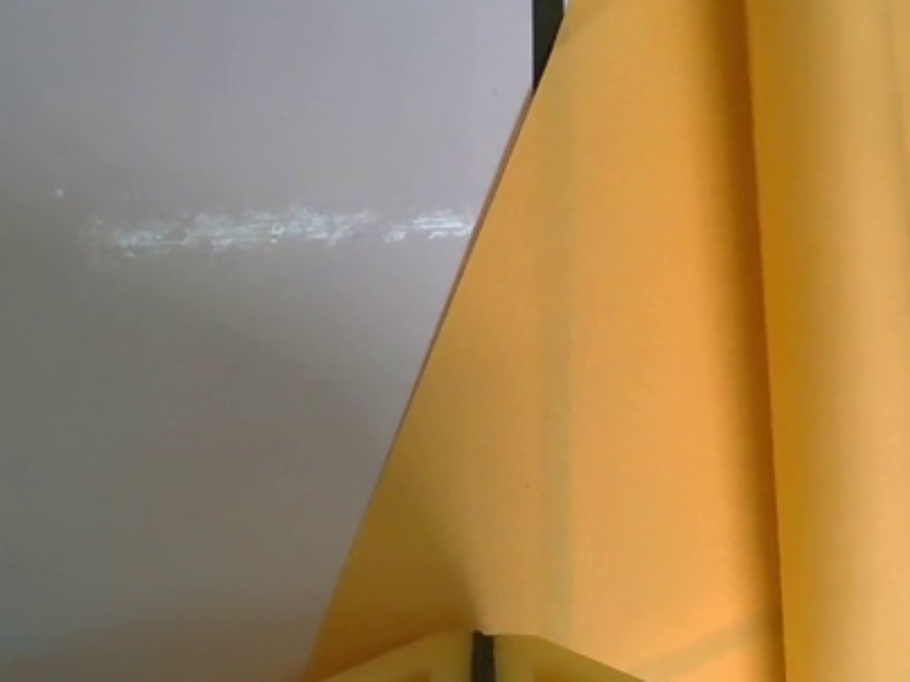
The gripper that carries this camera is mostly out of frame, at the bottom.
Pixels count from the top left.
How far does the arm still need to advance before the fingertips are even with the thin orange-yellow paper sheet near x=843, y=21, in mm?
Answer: Around 34 mm forward.
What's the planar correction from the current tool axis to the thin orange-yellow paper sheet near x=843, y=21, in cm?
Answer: The gripper should go 3.9 cm to the right and 6.2 cm up.
